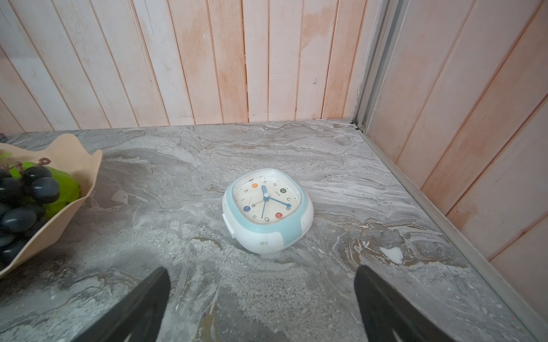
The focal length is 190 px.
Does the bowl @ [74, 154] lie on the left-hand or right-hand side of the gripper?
left

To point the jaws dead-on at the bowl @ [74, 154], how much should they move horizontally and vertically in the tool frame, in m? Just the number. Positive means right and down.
[-0.263, 0.020]

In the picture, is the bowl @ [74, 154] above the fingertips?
yes

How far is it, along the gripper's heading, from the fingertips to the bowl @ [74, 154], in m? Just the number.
0.194

